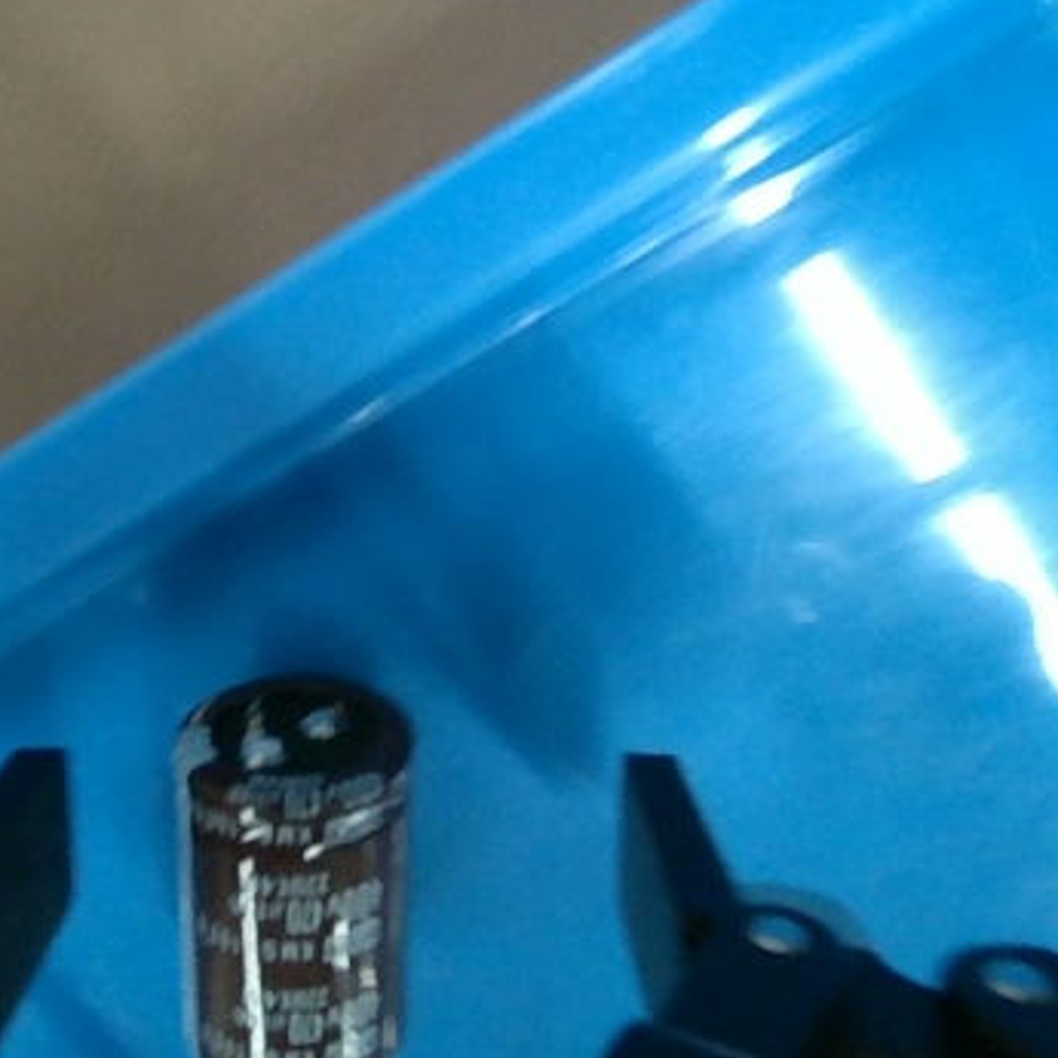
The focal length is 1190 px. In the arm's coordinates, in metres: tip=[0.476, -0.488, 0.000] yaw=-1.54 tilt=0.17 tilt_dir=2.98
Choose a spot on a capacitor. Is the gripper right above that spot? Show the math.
Capacitor: pixel (299, 881)
Where the gripper would land: (343, 839)
Gap right in the image ≈ -0.002 m
Gap up in the image ≈ 0.015 m (measured parallel to the ground, though from here the point appears below the landing spot)
Image right, in the arm's axes = (cos(yaw), sin(yaw)) = (cos(-1.54), sin(-1.54)) = (0.031, -1.000)
Image up, in the arm's axes = (-sin(yaw), cos(yaw)) = (1.000, 0.031)
Move = gap right × image right + gap up × image up = -0.002 × (0.031, -1.000) + 0.015 × (1.000, 0.031) = (0.015, 0.002) m
Target = tip + move = (0.476, -0.488) + (0.015, 0.002) = (0.491, -0.486) m
Distance to move = √(0.015² + 0.002²) = 0.015 m
Lined up (within 0.02 m)? 0.015 < 0.02, so yes
